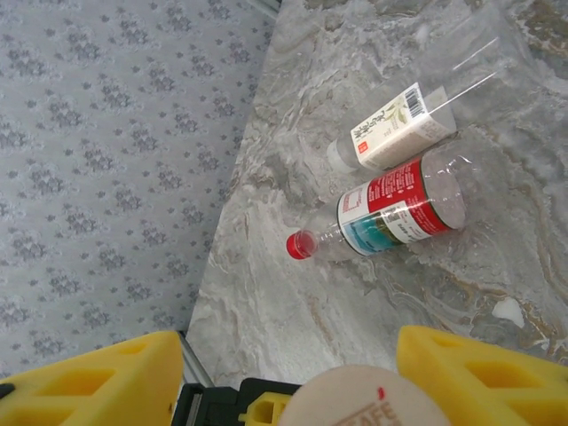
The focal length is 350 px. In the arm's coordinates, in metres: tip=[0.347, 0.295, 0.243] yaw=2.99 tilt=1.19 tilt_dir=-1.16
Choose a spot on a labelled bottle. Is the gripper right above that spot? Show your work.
Labelled bottle: at (476, 74)
Where the gripper would land: right of the picture
Offset right in the picture ≈ 0.007 m, ignoring height (the point only appears left of the landing spot because of the viewpoint)
Offset up in the picture ≈ 0.235 m
Picture right, in the arm's axes = (cos(yaw), sin(yaw)) = (cos(2.99), sin(2.99)) = (-0.989, 0.151)
Picture up, in the arm's axes = (-sin(yaw), cos(yaw)) = (-0.151, -0.989)
Move = offset right × picture right + offset up × picture up = 0.007 × (-0.989, 0.151) + 0.235 × (-0.151, -0.989) = (-0.042, -0.231) m
New position = tip + move = (0.347, 0.295) + (-0.042, -0.231) = (0.305, 0.064) m
Distance to move = √((-0.042)² + (-0.231)²) = 0.235 m
Lined up (within 0.02 m)? 0.235 ≥ 0.02, so no
